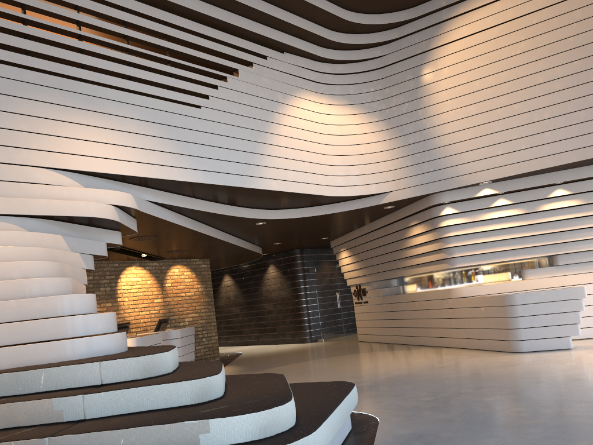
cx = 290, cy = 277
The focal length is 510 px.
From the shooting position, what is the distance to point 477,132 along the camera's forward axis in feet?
26.5

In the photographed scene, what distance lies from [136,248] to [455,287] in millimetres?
6066

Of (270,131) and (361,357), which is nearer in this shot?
(270,131)

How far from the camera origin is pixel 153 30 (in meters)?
6.62

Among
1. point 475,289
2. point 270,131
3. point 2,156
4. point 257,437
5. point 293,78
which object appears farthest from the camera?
point 475,289

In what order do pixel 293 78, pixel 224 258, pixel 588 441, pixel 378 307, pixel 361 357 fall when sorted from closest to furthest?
1. pixel 588 441
2. pixel 293 78
3. pixel 361 357
4. pixel 378 307
5. pixel 224 258

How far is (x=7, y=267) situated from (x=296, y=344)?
10.6m

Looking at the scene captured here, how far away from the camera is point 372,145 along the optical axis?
29.3 ft

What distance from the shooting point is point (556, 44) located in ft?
24.5

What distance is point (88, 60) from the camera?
588 cm

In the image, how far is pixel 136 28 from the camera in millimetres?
6529

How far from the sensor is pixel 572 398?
4.60 meters

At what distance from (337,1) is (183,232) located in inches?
173

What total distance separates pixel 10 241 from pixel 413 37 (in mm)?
7026

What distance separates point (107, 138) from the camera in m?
5.93

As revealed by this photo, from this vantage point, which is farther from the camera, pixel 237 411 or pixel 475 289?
pixel 475 289

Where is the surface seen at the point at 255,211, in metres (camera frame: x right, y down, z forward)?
(-0.61, -1.15, 8.93)

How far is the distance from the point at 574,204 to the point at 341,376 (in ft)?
15.1

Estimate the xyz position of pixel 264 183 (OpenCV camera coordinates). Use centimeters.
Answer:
(-38, -141, 761)

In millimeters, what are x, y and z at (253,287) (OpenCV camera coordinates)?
(-1137, 289, 15840)

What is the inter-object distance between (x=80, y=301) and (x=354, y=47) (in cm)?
679

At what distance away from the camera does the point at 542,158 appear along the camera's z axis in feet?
24.9

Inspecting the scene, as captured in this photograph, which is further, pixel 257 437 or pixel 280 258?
pixel 280 258
